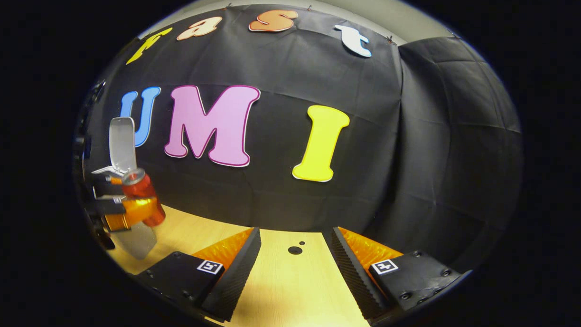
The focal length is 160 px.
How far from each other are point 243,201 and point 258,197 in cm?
6.3

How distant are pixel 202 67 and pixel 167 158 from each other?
1.339 ft

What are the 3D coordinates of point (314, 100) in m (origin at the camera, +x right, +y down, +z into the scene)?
(0.079, -0.242, 0.462)

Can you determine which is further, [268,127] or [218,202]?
[218,202]

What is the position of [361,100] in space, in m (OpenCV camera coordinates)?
(0.270, -0.273, 0.487)

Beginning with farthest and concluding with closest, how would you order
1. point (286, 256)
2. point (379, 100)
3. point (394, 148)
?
1. point (394, 148)
2. point (379, 100)
3. point (286, 256)

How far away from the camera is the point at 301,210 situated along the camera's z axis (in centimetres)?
58.8

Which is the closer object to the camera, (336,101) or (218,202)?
(336,101)

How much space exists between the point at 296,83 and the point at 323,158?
1.013ft

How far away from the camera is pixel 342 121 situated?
496mm

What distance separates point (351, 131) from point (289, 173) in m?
0.289

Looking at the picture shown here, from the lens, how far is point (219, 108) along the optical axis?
415 mm

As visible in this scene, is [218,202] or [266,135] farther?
[218,202]

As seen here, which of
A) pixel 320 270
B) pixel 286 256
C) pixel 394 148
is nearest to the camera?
pixel 320 270

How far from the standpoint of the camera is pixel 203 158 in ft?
1.521

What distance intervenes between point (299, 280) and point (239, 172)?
0.444 meters

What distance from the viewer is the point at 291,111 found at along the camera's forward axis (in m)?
0.462

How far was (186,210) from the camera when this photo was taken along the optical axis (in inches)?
21.10

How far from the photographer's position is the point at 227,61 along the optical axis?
0.374 metres

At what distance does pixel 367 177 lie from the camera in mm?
587

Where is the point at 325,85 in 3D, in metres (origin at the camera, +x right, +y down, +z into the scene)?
(0.120, -0.309, 0.454)

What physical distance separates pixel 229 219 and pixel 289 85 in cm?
63.4

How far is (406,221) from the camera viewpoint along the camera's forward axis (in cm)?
46.8
